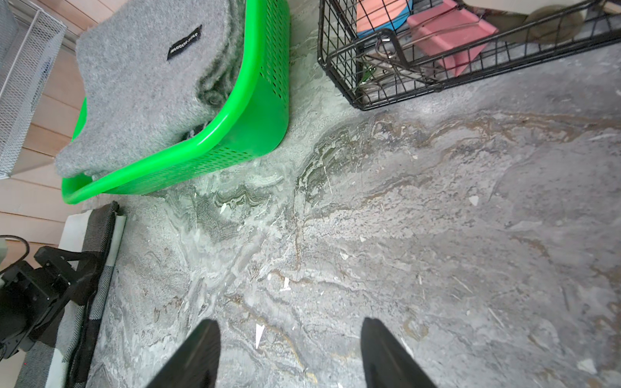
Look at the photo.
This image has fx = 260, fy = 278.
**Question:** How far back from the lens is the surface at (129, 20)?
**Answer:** 308 millimeters

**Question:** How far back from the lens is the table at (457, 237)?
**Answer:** 175 millimeters

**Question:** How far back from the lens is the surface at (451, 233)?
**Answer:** 177 millimeters

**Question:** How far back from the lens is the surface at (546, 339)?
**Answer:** 144 millimeters

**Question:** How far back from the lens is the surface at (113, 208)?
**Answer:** 440 millimeters

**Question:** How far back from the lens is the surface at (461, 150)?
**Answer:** 186 millimeters

